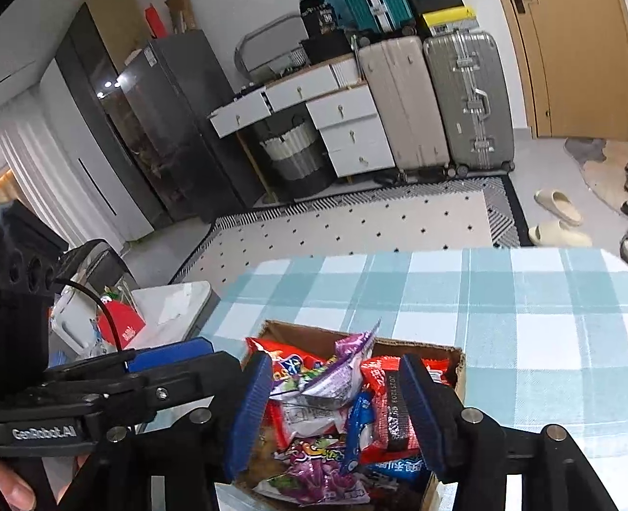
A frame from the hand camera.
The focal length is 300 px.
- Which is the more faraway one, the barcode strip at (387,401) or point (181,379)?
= barcode strip at (387,401)
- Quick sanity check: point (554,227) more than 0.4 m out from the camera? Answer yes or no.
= Yes.
